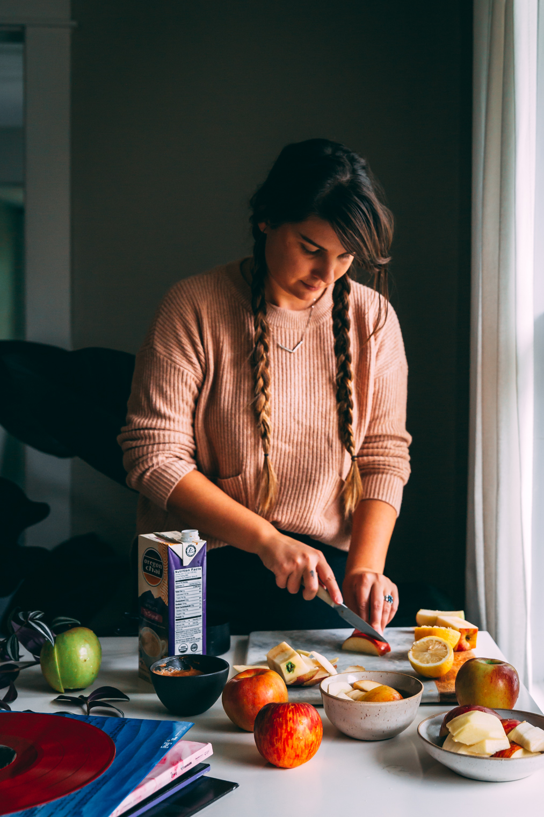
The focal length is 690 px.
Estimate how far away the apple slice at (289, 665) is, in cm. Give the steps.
Edge pixels: (270, 649), (309, 679)
Actual size: about 6.5 cm
Size in the image = sqrt((309 - 270)^2 + (679 - 649)^2) = 49 px
Distance = focal length * actual size / size in the image = 690 * 6.5 / 49 = 91.5 cm
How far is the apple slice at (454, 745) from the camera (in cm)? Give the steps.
Edge pixels: (444, 741), (467, 749)
Actual size: about 2.5 cm
Size in the image = sqrt((467 - 444)^2 + (749 - 741)^2) = 24 px
Distance = focal length * actual size / size in the image = 690 * 2.5 / 24 = 71.9 cm
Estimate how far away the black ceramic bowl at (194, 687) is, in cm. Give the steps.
Edge pixels: (150, 676), (228, 676)
Actual size: about 9.4 cm
Size in the image = 228 - 150 = 78 px
Distance = focal length * actual size / size in the image = 690 * 9.4 / 78 = 83.2 cm
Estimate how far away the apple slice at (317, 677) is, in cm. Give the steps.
Edge pixels: (301, 685), (326, 670)
Actual size: about 3.9 cm
Size in the image = sqrt((326 - 301)^2 + (685 - 670)^2) = 29 px
Distance = focal length * actual size / size in the image = 690 * 3.9 / 29 = 92.8 cm
